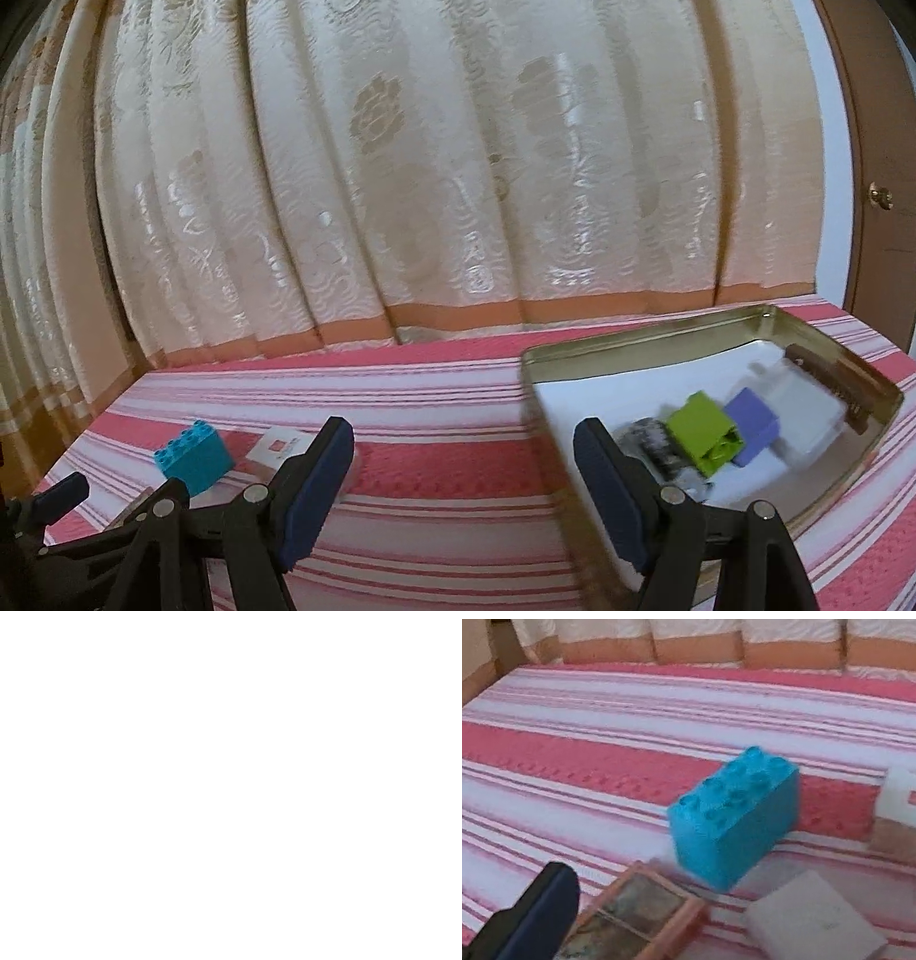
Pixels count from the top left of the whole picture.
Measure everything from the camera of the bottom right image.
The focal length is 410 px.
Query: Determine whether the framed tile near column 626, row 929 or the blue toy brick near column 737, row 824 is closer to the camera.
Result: framed tile
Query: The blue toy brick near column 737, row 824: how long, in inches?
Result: 2.9
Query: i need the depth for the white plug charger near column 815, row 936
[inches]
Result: 5.7
